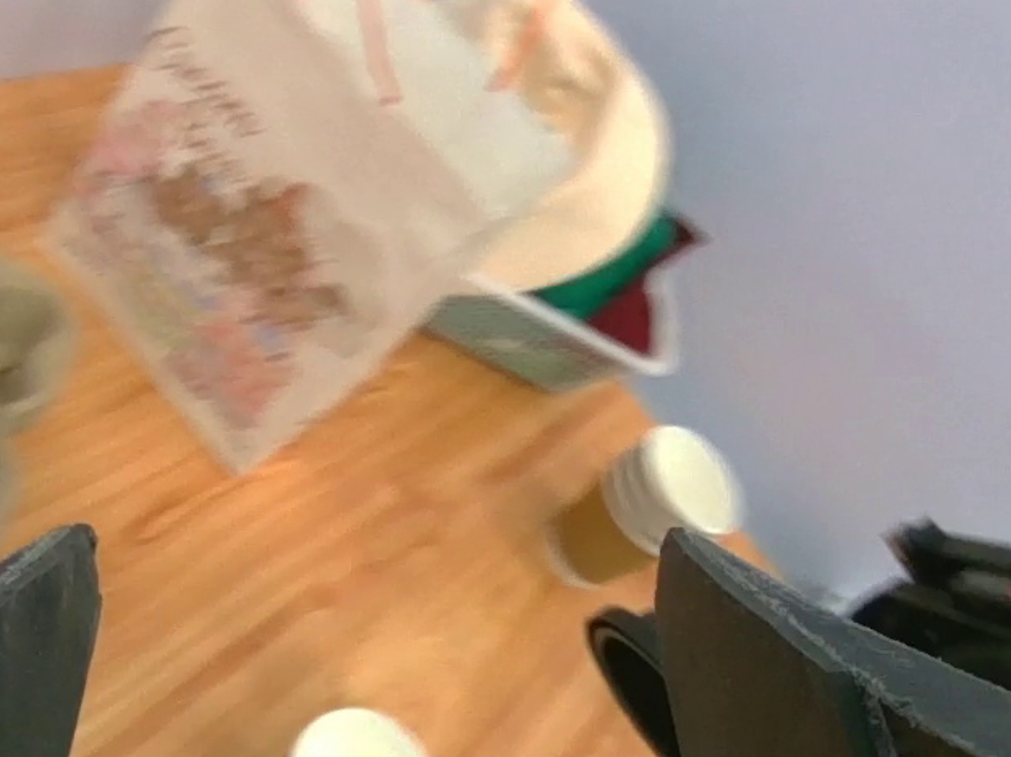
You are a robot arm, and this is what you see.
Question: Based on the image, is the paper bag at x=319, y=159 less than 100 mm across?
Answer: nope

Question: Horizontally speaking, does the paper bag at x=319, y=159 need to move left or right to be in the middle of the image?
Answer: right

